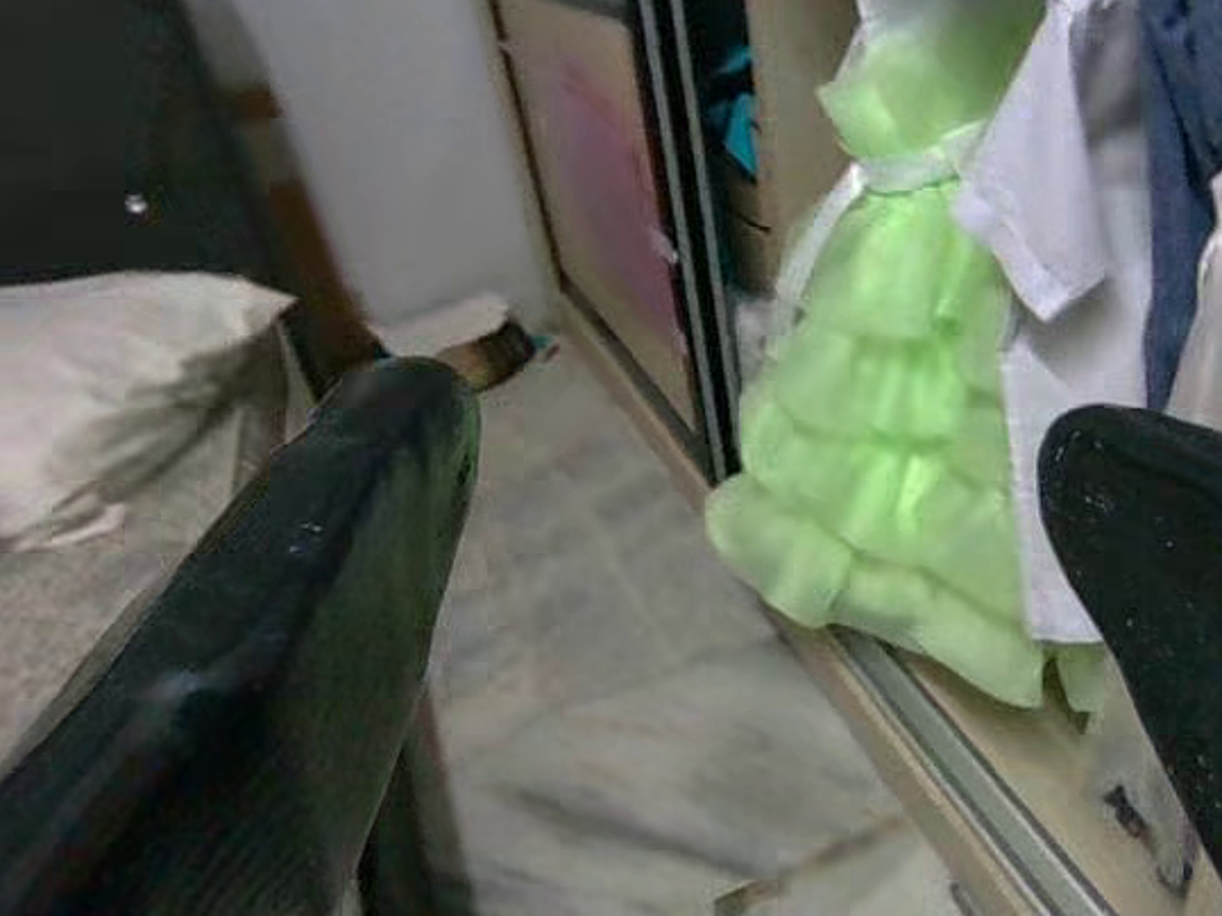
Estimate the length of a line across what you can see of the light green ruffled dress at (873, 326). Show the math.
Real size ≈ 53.1 cm
Edge pixels: (871, 27), (877, 635)
Size in pixels = √((877 - 871)² + (635 - 27)²) = 608 px
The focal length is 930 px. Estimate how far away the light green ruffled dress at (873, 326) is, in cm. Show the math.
Depth = focal length × real size / size in pixels = 930 × 53.1 / 608 = 81.2 cm
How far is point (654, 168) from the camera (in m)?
1.061
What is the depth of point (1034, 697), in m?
0.734
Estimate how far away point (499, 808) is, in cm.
93.3
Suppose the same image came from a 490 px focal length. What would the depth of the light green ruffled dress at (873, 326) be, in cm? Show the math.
Depth = focal length × real size / size in pixels = 490 × 53.1 / 608 = 42.8 cm
